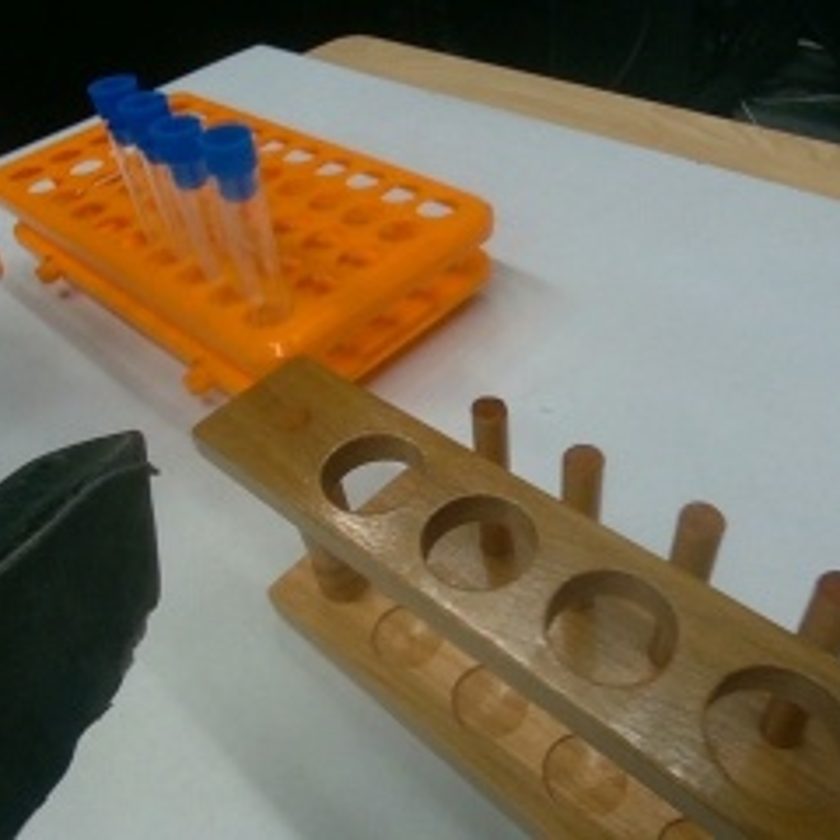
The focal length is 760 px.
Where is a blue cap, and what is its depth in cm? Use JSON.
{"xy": [229, 138], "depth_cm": 22.4}
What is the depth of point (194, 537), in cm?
26.6
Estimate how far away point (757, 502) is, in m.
0.253
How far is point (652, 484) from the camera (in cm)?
26.3
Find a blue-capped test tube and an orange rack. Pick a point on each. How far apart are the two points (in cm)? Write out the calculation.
Blue-capped test tube: pixel (243, 215), depth ≈ 24.0 cm
Orange rack: pixel (383, 232), depth ≈ 31.0 cm
Offset across the image ≈ 4.0 cm
Depth offset = 31.0 − 24.0 = 7.0 cm
Total distance = √(offset across the image² + depth offset²) = √(4.0² + 7.0²) = 8.1 cm
